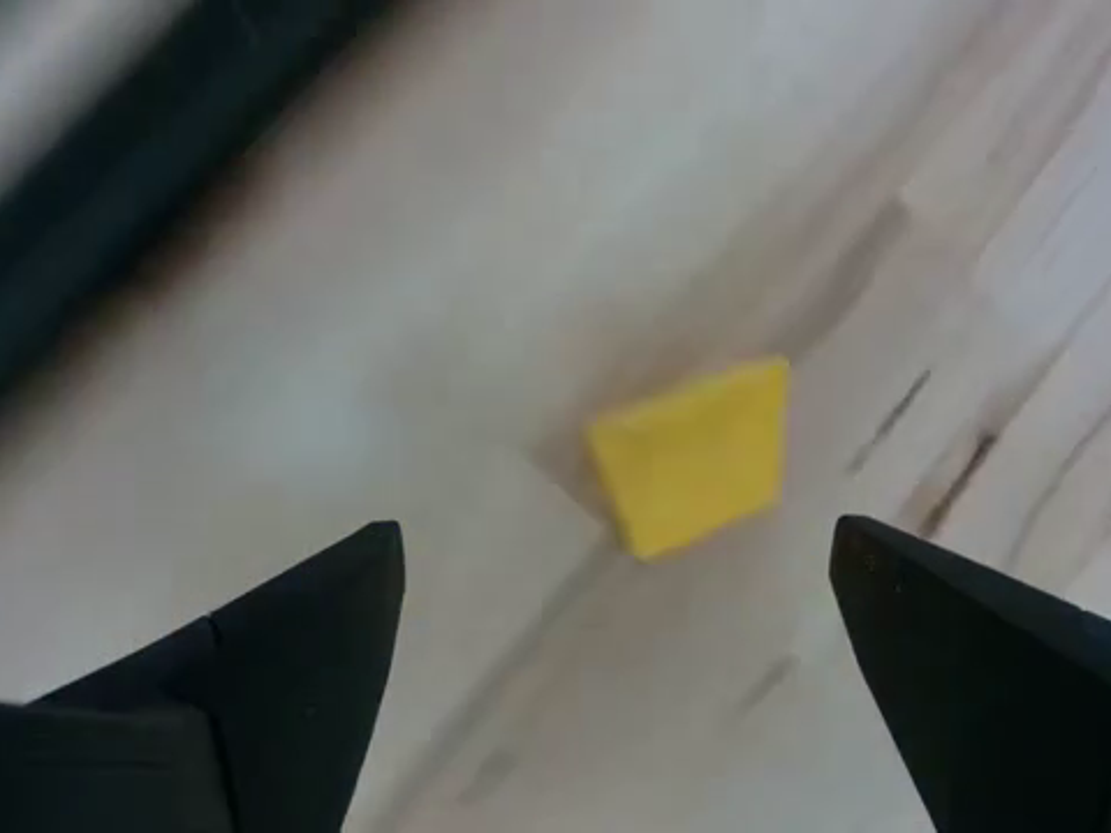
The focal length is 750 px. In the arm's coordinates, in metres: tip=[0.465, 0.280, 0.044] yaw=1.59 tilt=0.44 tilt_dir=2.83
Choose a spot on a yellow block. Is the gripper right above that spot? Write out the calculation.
Yellow block: pixel (688, 447)
Going straight down, the gripper lands at: (574, 535)
Gap right in the picture ≈ 0.016 m
Gap up in the picture ≈ 0.017 m
Picture right, in the arm's axes = (cos(yaw), sin(yaw)) = (cos(1.59), sin(1.59)) = (-0.019, 1.000)
Picture up, in the arm's axes = (-sin(yaw), cos(yaw)) = (-1.000, -0.019)
Move = gap right × picture right + gap up × picture up = 0.016 × (-0.019, 1.000) + 0.017 × (-1.000, -0.019) = (-0.017, 0.016) m
New position = tip + move = (0.465, 0.280) + (-0.017, 0.016) = (0.448, 0.296) m
Distance to move = √((-0.017)² + 0.016²) = 0.023 m
Lined up (within 0.02 m)? 0.023 ≥ 0.02, so no
